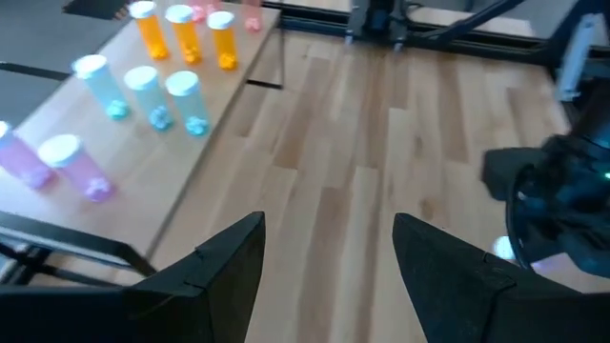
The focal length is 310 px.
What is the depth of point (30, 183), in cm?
26.8
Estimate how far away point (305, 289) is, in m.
0.372
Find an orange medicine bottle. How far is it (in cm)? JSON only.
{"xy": [145, 24], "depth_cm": 34.6}
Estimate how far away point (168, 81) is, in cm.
27.0
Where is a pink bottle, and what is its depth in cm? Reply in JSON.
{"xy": [62, 152], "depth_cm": 22.1}
